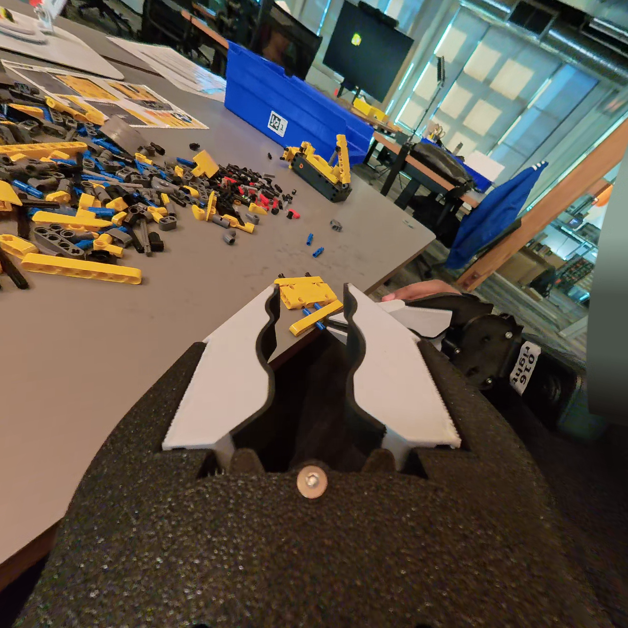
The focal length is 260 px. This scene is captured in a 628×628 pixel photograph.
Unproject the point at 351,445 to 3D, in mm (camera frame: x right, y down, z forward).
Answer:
(27, 97, 193)

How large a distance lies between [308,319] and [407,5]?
302.06 inches

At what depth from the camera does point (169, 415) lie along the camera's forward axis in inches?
2.70

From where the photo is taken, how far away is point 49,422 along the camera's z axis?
0.110 metres

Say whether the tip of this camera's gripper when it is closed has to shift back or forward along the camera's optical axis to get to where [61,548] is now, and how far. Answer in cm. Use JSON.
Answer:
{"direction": "back", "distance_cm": 10.5}

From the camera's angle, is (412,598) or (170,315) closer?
(412,598)

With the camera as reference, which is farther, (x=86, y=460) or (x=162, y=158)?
(x=162, y=158)

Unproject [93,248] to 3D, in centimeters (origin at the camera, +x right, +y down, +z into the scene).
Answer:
(-14.8, -4.4, 17.6)

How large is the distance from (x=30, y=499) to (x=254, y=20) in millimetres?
2965

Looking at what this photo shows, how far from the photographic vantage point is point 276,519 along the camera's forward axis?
47 millimetres

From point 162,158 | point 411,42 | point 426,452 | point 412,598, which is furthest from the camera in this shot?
point 411,42

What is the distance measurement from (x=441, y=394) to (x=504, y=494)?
25 millimetres

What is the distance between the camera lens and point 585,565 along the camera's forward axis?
4.98 inches

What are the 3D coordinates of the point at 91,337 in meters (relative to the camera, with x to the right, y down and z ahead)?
(-0.118, 0.012, 0.140)

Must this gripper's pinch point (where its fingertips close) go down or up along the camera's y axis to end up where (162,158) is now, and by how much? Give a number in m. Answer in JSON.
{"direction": "up", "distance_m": 0.163}

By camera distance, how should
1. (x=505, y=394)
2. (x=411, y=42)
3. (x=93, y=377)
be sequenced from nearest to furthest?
(x=93, y=377), (x=505, y=394), (x=411, y=42)

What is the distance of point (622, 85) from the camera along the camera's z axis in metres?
4.028

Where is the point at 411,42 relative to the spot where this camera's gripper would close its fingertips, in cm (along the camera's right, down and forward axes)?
(165.5, -458.6, 431.5)

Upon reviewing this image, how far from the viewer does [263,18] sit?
1.577m

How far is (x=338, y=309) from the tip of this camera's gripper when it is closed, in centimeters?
10.2

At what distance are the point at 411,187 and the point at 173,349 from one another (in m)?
1.841

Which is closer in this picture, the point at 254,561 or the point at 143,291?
the point at 254,561

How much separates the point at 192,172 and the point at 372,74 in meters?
6.401

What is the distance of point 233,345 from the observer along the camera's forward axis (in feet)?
0.302

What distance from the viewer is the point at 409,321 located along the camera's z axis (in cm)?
21.8

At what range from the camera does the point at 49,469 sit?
0.333 feet

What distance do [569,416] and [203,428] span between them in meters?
0.191
